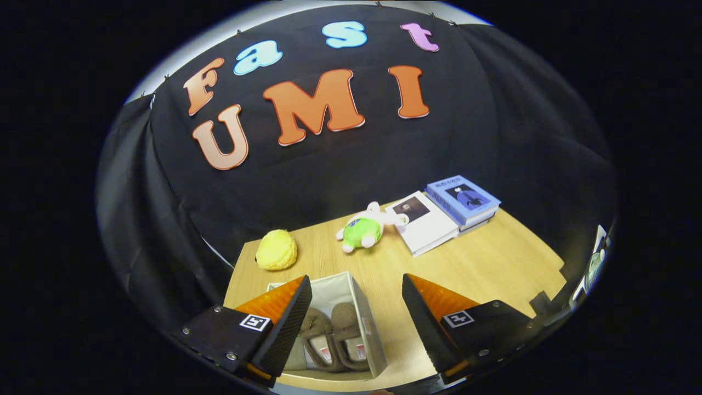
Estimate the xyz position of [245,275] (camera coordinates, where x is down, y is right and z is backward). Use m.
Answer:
(0.326, -0.449, -0.573)

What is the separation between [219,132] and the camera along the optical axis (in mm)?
550

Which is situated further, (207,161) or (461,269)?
(207,161)

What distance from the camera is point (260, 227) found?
33.22 inches

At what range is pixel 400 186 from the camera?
0.828m

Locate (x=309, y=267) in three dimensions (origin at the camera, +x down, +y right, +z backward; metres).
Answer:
(0.246, -0.161, -0.560)

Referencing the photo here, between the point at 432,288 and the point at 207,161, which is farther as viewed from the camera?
the point at 207,161

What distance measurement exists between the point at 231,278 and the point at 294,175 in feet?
1.920

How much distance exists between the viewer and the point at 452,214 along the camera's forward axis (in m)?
0.539

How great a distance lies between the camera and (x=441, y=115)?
2.179 ft

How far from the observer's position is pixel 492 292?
0.300m

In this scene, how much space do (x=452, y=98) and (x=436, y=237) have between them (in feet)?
2.394

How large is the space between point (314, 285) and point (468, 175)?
94.6 centimetres

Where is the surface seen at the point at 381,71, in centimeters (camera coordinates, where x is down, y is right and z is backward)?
(-62.7, 10.2, -53.1)

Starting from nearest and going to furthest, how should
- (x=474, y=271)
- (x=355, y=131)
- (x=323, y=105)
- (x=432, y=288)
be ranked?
1. (x=432, y=288)
2. (x=474, y=271)
3. (x=323, y=105)
4. (x=355, y=131)

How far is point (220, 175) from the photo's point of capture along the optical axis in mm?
657

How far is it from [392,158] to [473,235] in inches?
19.24

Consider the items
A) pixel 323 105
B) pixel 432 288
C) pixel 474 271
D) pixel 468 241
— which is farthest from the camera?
pixel 323 105

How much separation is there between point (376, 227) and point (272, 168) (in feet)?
1.697

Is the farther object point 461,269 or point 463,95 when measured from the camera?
point 463,95

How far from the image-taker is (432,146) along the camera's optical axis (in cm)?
74.4

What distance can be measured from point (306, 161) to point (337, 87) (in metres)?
0.374

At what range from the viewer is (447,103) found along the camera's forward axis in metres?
0.632
